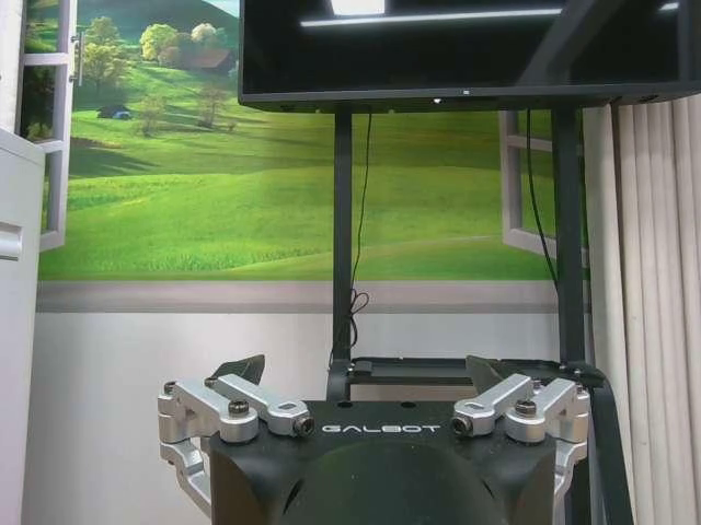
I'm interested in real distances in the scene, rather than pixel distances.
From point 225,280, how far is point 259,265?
0.098m

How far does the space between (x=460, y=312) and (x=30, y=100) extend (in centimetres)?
130.2

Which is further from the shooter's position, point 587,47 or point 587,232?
point 587,232

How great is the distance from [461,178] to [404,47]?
37.1 centimetres

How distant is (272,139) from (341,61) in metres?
0.321

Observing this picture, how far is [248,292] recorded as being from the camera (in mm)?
1120

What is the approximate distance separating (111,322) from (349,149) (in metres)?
0.766

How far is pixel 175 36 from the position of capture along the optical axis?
117.8cm

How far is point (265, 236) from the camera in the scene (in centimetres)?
112.8

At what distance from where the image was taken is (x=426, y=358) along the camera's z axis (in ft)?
3.590

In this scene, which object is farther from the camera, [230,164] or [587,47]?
[230,164]

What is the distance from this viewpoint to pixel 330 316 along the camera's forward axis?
3.641 ft

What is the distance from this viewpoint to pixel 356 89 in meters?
0.896

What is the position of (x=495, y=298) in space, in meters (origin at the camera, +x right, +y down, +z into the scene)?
(0.385, 0.082, 1.099)

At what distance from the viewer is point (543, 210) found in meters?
1.111

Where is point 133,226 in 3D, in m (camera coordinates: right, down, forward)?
(-0.566, -0.105, 1.141)

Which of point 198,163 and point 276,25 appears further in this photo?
point 198,163

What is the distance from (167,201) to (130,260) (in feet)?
0.603

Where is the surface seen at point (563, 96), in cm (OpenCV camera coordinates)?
(44.9, -34.9, 87.6)

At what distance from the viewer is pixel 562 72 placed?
87.0cm

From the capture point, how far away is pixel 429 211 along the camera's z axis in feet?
3.671
